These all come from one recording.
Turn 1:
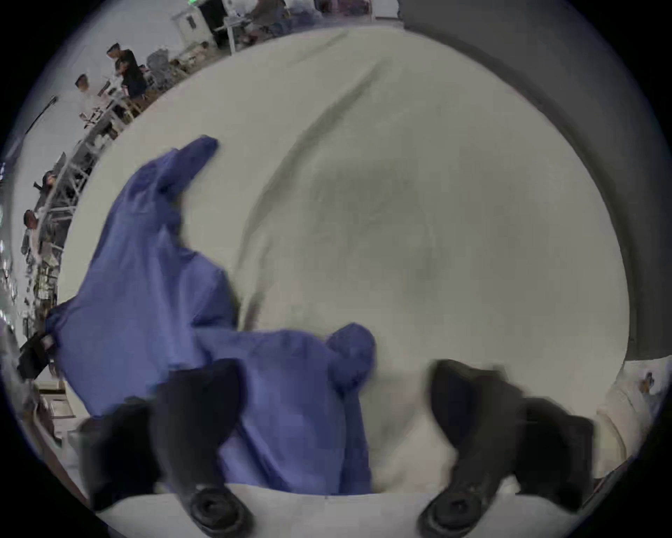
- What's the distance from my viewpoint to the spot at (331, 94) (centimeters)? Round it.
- The depth is 18 centimeters.
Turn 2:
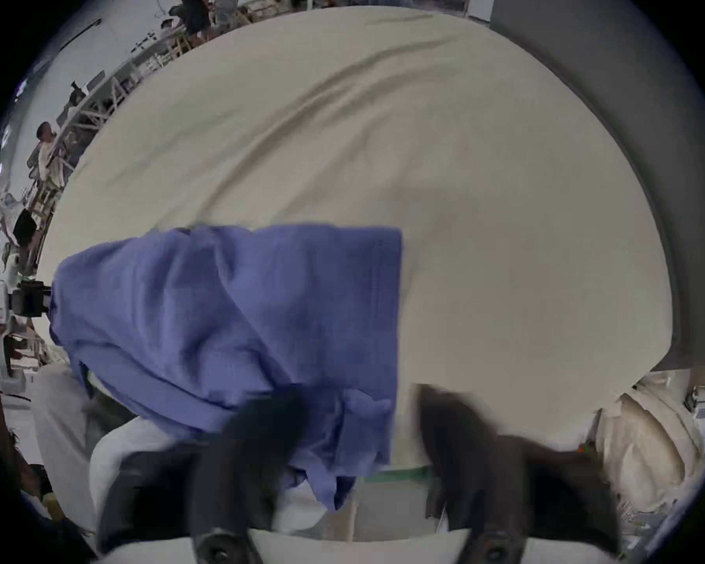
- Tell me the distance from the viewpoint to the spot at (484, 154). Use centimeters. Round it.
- Around 16 centimeters.
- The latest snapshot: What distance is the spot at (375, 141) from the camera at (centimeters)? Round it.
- It's 17 centimeters away.
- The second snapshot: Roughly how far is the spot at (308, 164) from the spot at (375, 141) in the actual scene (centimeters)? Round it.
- It comes to 6 centimeters.
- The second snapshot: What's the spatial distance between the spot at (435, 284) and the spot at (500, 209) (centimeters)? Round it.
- 9 centimeters or so.
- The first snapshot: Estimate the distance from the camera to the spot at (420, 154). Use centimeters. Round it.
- The camera is 17 centimeters from the spot at (420, 154).
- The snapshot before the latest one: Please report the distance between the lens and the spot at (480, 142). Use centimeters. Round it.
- 16 centimeters.
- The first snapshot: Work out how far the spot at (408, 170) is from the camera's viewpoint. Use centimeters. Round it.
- Roughly 16 centimeters.
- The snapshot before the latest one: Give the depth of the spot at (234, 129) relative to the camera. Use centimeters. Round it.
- Around 19 centimeters.
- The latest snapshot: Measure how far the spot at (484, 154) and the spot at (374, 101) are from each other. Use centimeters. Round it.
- They're about 12 centimeters apart.
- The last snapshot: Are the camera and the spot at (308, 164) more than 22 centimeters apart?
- no
